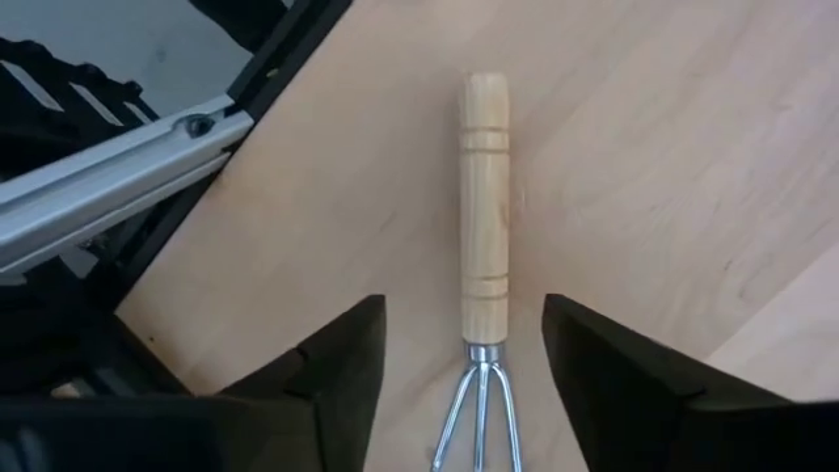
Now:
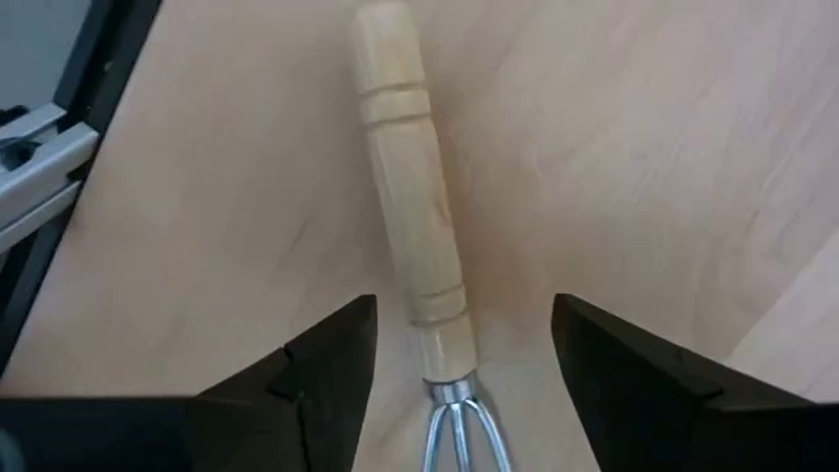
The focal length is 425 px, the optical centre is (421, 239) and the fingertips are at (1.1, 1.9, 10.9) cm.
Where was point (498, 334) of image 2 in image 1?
[526, 317]
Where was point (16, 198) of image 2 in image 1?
[185, 161]
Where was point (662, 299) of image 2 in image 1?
[653, 313]
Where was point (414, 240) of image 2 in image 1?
[479, 236]
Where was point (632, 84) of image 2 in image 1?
[654, 154]
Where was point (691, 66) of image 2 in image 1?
[699, 148]
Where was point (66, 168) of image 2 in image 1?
[223, 144]
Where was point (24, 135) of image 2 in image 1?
[207, 113]
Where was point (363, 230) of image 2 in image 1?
[438, 224]
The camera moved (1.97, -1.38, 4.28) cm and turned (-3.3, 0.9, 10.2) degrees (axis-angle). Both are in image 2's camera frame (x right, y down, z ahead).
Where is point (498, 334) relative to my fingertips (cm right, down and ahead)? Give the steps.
Match in image 1: (526, 317)
Lens distortion: small
Corrected for the turn = (526, 317) rotated by (3.3, -0.9, -10.2) degrees = (528, 273)
Parallax in y = 273 - 334 = -61 px
Pixels from centre = 273 - 239 = 34 px
Depth = (focal length * move down - pixels from centre * move ahead) / parallax = (425 * (-1.38) - 34 * 4.28) / (-61) = (-586.5 - 145.52) / (-61) = -732.02 / (-61) = 12.0 cm
Right of the camera = (x - centre x) * depth / focal length = (498 - 421) * 12.0 / 425 = 2.2 cm
Down from the camera = (y - centre y) * depth / focal length = (334 - 239) * 12.0 / 425 = 2.7 cm
From the fingertips = (right, down, depth) - fingertips = (2.2, 2.7, 12.0) - (1.1, 1.9, 10.9) = (1.1, 0.8, 1.1) cm
Between the fingers? maybe
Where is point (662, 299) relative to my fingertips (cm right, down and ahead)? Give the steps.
Match in image 1: (653, 313)
Lens distortion: small
Corrected for the turn = (653, 313) rotated by (3.3, -0.9, -10.2) degrees = (650, 247)
Parallax in y = 247 - 299 = -52 px
Pixels from centre = 247 - 239 = 8 px
Depth = (focal length * move down - pixels from centre * move ahead) / parallax = (425 * (-1.38) - 8 * 4.28) / (-52) = (-586.5 - 34.24) / (-52) = -620.74 / (-52) = 11.9 cm
Right of the camera = (x - centre x) * depth / focal length = (662 - 421) * 11.9 / 425 = 6.7 cm
Down from the camera = (y - centre y) * depth / focal length = (299 - 239) * 11.9 / 425 = 1.7 cm
From the fingertips = (right, down, depth) - fingertips = (6.7, 1.7, 11.9) - (1.1, 1.9, 10.9) = (5.6, -0.2, 1.0) cm
Between the fingers? no
